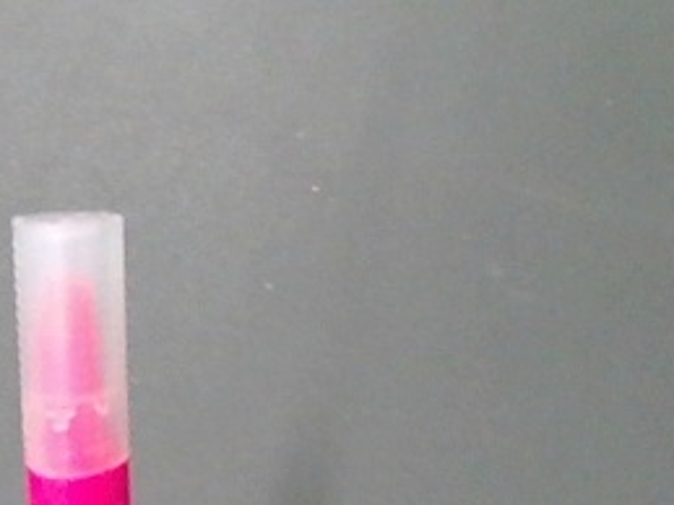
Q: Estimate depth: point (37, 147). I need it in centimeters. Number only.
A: 37.1
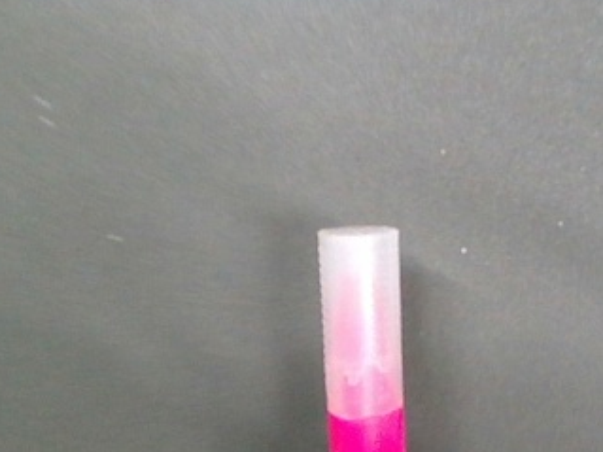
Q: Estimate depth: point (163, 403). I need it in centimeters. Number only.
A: 17.8
